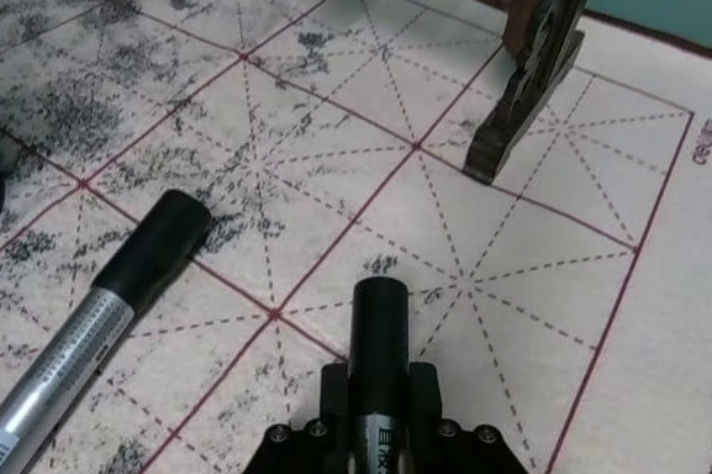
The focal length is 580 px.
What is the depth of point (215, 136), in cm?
25.0
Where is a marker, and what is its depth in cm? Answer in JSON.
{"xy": [148, 261], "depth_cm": 19.4}
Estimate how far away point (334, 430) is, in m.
0.142
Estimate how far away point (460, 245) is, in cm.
22.0
